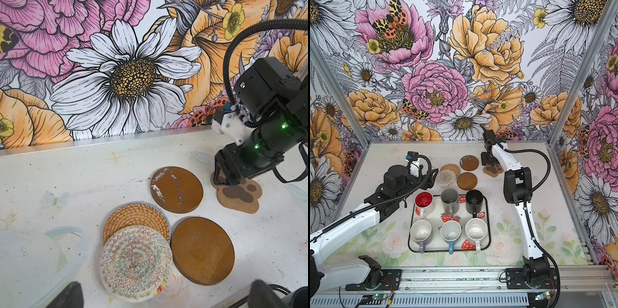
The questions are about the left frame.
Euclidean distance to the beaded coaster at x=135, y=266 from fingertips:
9.3 inches.
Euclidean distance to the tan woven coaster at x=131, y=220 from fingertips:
11.1 inches.
